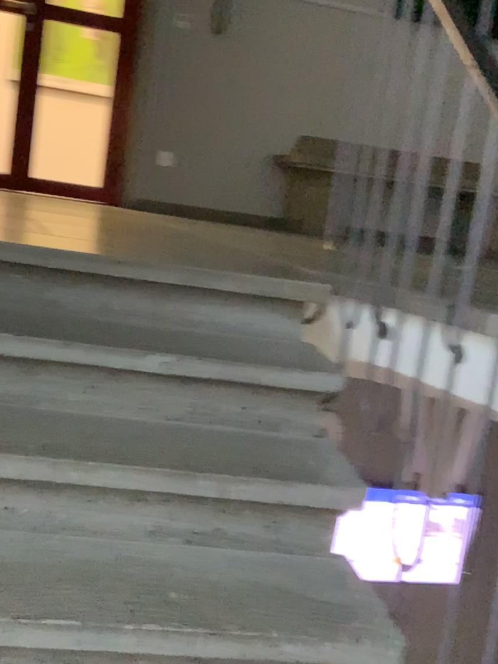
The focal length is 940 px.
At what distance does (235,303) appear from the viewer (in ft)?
7.68

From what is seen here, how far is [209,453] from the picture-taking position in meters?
1.88

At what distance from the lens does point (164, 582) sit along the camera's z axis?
163cm

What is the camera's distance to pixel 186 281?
234 cm

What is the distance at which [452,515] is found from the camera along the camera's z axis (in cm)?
158

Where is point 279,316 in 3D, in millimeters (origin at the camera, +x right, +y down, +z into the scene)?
(75, -37, 2331)

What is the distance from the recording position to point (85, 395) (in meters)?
2.00

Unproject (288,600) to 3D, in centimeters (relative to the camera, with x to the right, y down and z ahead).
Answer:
(7, 47, 165)

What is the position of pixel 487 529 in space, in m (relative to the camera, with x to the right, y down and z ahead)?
(0.32, 0.27, 1.28)

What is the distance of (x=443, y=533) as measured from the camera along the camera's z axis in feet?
5.16

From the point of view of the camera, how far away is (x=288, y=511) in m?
1.85

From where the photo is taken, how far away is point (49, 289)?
2233 millimetres

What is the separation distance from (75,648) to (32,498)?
0.34 meters
